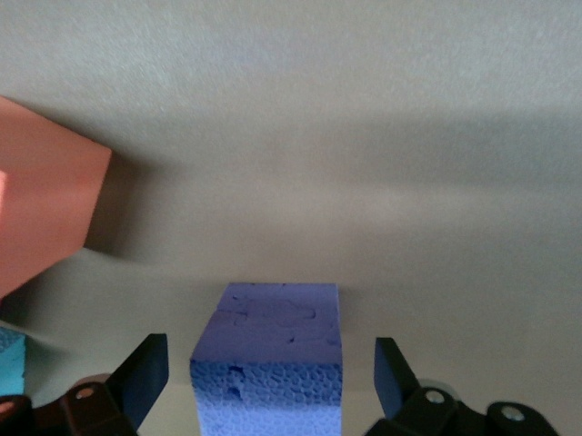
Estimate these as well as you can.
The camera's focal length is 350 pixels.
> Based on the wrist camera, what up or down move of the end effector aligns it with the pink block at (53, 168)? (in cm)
up: 8.5
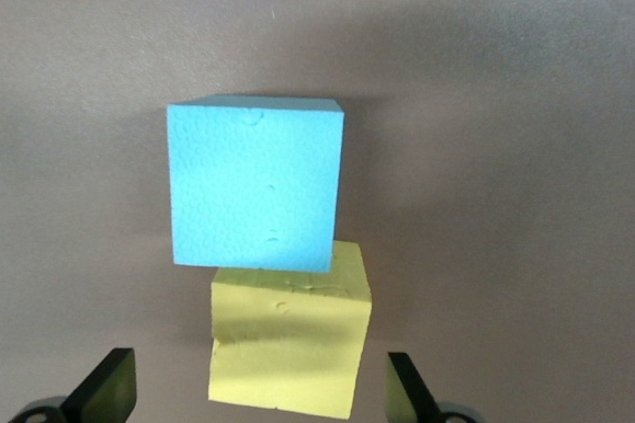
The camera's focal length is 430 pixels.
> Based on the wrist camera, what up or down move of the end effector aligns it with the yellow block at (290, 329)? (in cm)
up: 1.6
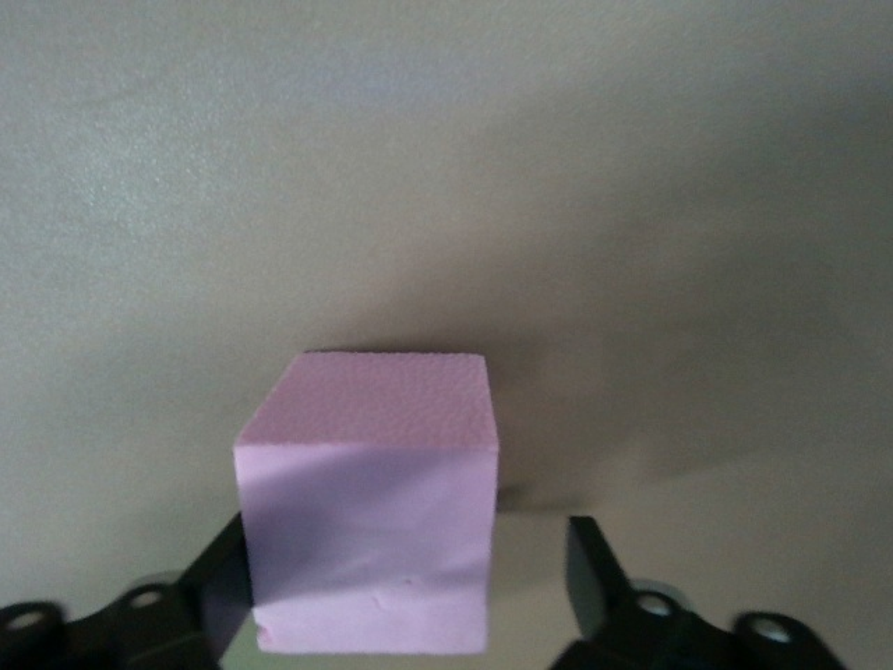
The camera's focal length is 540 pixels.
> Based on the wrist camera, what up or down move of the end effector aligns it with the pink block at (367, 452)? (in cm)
up: 4.1
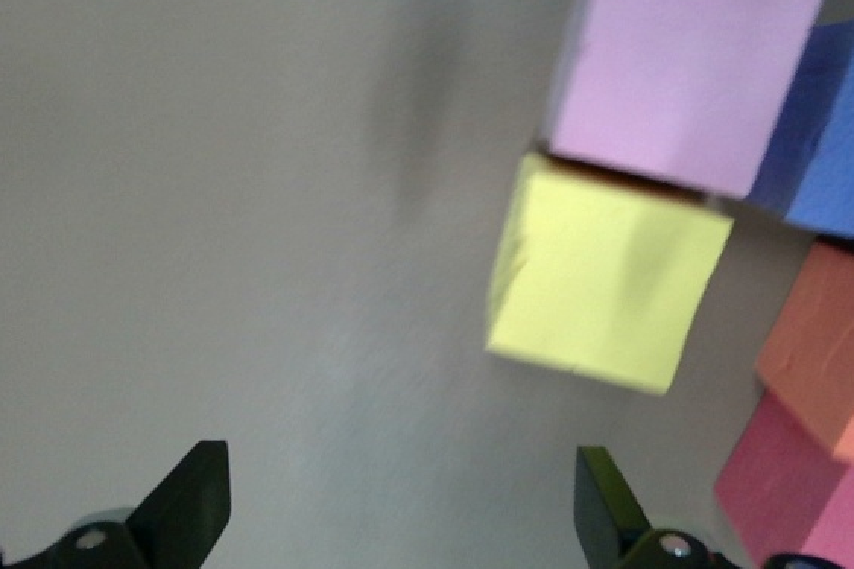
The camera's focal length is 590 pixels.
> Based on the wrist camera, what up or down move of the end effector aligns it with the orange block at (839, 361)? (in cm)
up: 2.3
